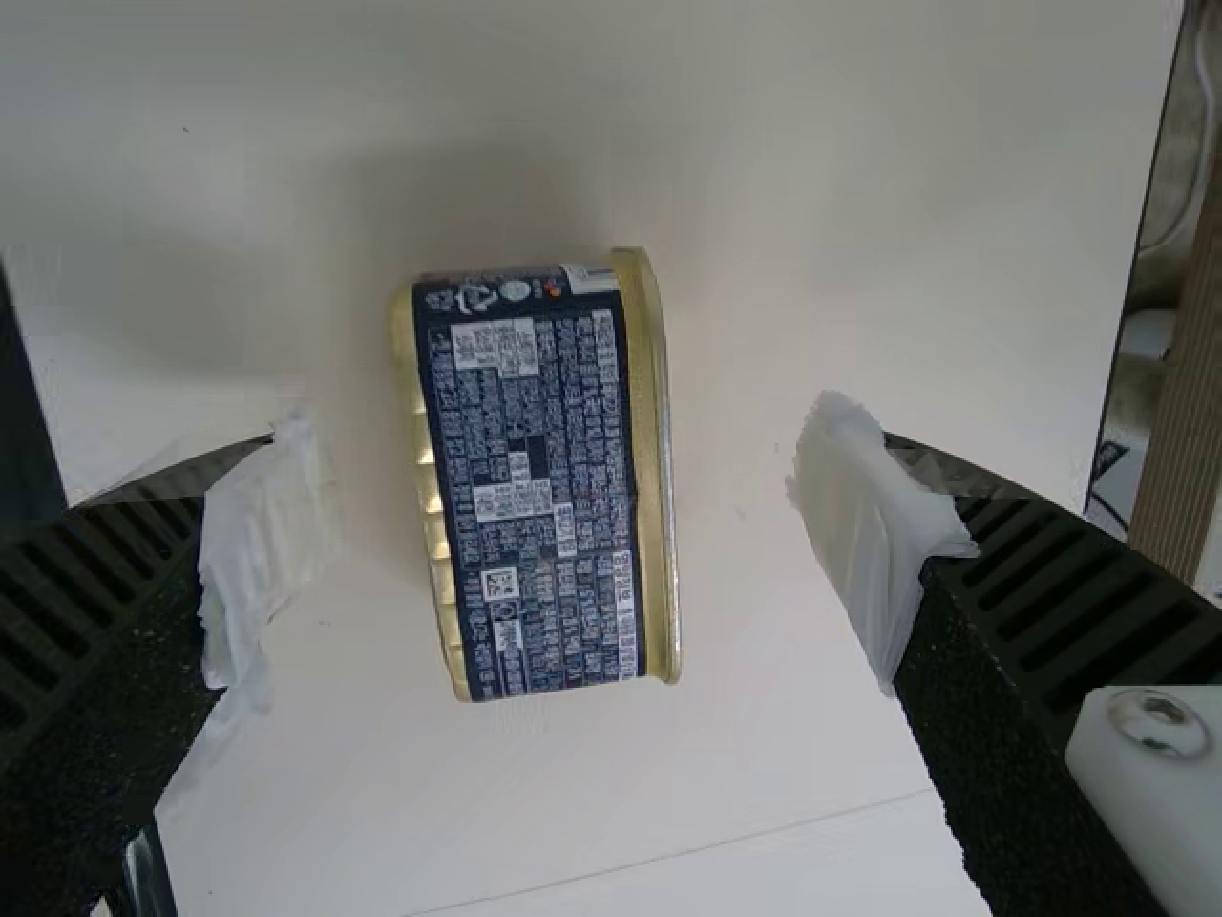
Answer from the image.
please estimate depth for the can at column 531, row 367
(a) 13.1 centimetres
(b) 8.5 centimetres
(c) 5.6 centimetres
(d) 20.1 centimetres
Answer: (a) 13.1 centimetres
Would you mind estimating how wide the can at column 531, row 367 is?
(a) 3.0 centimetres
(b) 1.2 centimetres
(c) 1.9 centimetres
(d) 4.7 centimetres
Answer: (d) 4.7 centimetres
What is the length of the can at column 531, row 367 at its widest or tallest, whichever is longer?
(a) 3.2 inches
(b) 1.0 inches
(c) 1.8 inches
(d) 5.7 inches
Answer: (a) 3.2 inches
